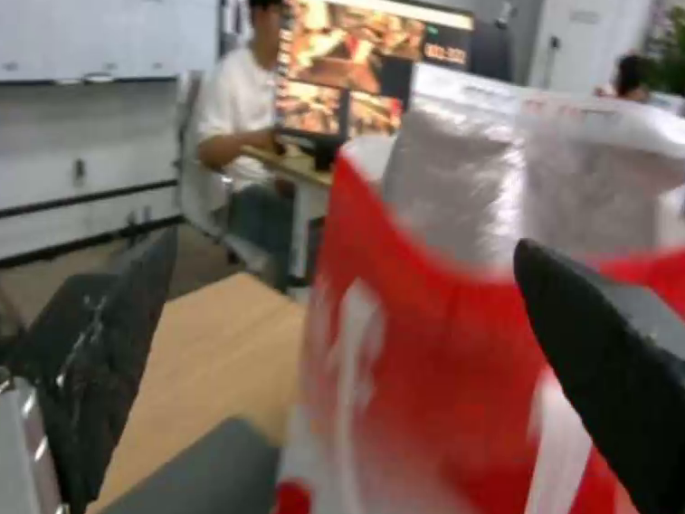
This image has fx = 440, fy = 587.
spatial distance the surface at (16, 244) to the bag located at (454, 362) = 3.04 m
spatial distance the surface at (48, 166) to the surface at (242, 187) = 1.57 m
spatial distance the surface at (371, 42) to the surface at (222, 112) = 0.78 m
